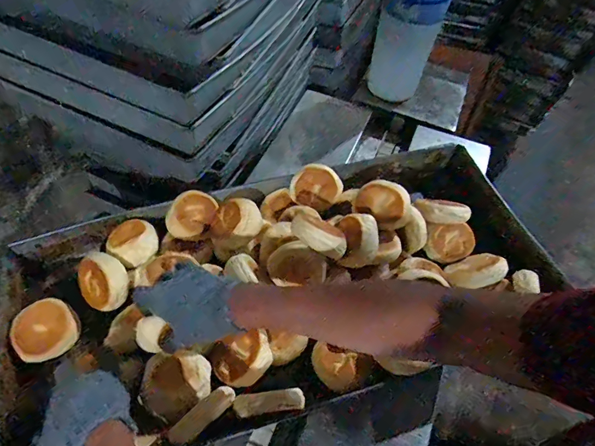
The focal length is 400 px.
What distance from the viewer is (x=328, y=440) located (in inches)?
21.60

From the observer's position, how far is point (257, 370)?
561 millimetres

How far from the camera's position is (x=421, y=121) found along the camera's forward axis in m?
0.97

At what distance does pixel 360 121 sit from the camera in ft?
3.18

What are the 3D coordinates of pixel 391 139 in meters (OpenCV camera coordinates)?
(0.230, -0.203, 0.983)

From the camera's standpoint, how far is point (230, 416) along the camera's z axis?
0.51 m

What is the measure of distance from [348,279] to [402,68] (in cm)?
59.1

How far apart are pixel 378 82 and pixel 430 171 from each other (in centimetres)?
37.3

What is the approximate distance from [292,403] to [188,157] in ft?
1.52

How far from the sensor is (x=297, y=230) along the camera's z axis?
57.0cm

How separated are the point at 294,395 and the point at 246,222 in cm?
26.6

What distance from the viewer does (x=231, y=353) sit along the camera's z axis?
1.851ft

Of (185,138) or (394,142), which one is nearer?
(185,138)

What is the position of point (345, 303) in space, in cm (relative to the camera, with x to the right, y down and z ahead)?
(7.0, 11.8, 59.1)

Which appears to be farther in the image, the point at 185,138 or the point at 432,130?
the point at 432,130

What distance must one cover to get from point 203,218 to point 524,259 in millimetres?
581

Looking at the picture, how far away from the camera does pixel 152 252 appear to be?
65.0 centimetres

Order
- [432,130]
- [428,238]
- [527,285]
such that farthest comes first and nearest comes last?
[432,130] → [428,238] → [527,285]

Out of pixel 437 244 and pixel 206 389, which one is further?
pixel 437 244

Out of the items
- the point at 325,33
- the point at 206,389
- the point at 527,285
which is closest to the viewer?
the point at 206,389

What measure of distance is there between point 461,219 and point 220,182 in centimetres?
45.9

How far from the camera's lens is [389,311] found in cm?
59.5

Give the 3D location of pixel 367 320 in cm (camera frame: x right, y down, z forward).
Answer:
(10.1, 14.2, 58.6)
